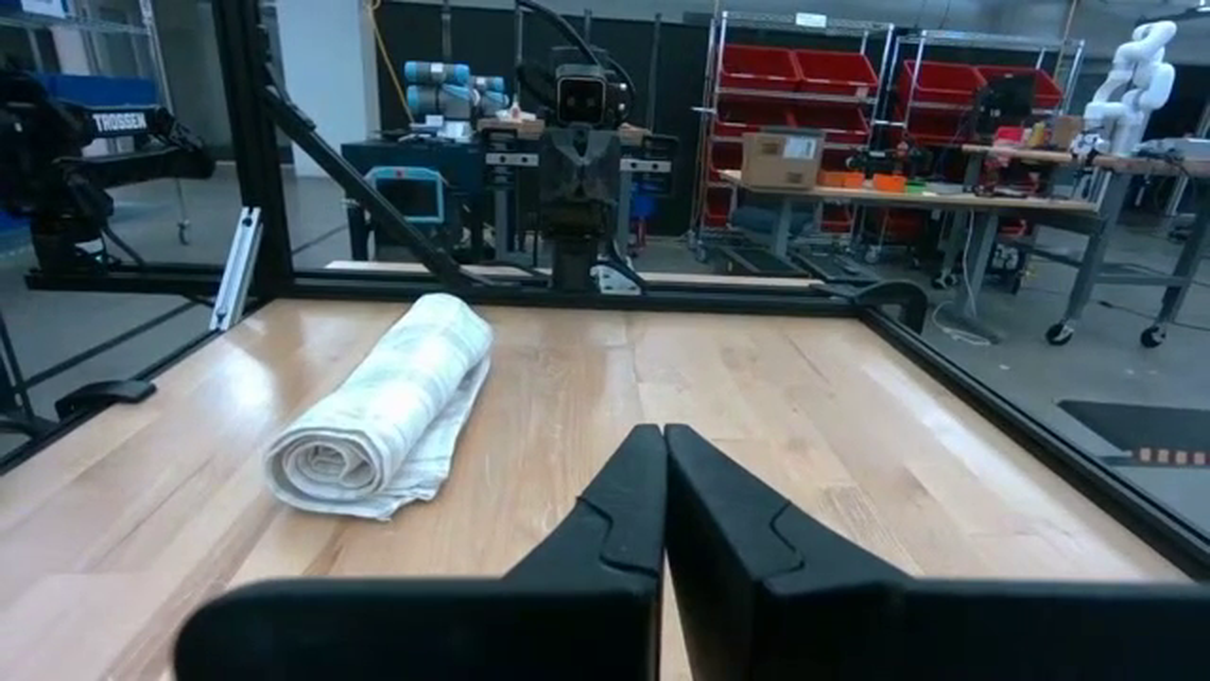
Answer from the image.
Query: Find the true width of the towel. Answer in cm. A rough figure will do.
Result: 10
Query: What is the depth value of the white label at (x=800, y=144)? Answer in cm. A rough figure will do.
Result: 281
Query: How far does the camera sit from the towel? Answer in cm. A rough figure will do.
Result: 36
Query: I need the actual distance from the towel at (x=360, y=456) to the white label at (x=800, y=144), not the on-screen one. Answer in cm. A rough figure will do.
Result: 283
